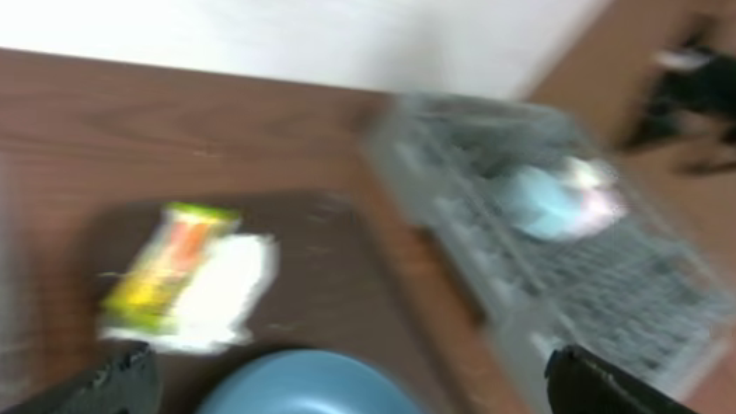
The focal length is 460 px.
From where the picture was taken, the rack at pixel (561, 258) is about sixty-six centimetres away.
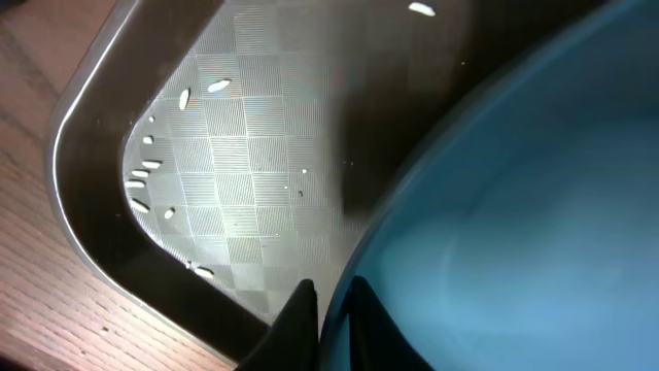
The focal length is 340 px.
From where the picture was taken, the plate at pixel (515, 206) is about ten centimetres away.
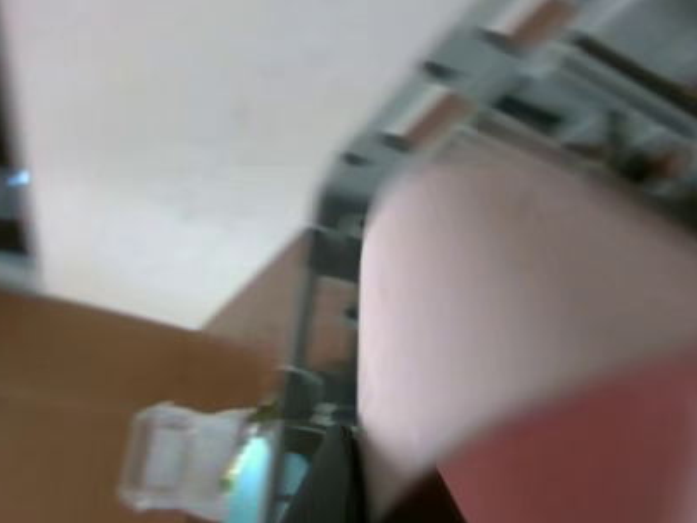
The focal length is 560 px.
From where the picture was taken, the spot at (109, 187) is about seventy-four centimetres away.
